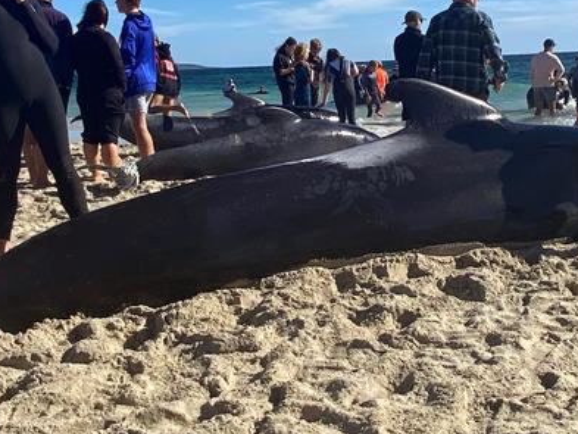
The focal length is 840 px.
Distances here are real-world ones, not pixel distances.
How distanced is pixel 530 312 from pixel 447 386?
109cm

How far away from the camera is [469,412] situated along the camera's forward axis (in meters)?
3.18

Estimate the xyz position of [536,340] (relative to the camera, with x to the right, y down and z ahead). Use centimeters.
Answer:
(116, 58, 389)

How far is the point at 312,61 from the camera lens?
54.4 feet

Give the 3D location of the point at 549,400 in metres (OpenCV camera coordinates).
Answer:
(1.02, 0.72, 3.24)

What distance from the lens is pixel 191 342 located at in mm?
4081

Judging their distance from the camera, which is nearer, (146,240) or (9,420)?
(9,420)

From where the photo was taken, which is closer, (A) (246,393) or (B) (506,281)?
(A) (246,393)

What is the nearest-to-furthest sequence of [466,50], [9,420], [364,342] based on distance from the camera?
[9,420] < [364,342] < [466,50]

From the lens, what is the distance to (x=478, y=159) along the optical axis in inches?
215

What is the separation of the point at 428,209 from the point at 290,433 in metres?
2.44

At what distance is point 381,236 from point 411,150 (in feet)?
2.19

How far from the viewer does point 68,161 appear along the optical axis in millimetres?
5457

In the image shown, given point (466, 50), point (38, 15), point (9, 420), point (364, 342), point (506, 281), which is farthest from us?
point (466, 50)

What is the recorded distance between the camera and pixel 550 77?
15969 millimetres

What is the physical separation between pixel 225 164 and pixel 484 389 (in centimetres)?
661

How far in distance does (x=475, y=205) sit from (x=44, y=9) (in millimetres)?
5206

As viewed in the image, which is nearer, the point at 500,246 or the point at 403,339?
the point at 403,339

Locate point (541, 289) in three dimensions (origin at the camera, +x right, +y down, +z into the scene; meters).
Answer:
(1.44, 0.41, 4.68)

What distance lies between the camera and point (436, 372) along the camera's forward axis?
3.54m

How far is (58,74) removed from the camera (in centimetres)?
848

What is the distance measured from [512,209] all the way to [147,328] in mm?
2529

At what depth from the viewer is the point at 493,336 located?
3.96 metres
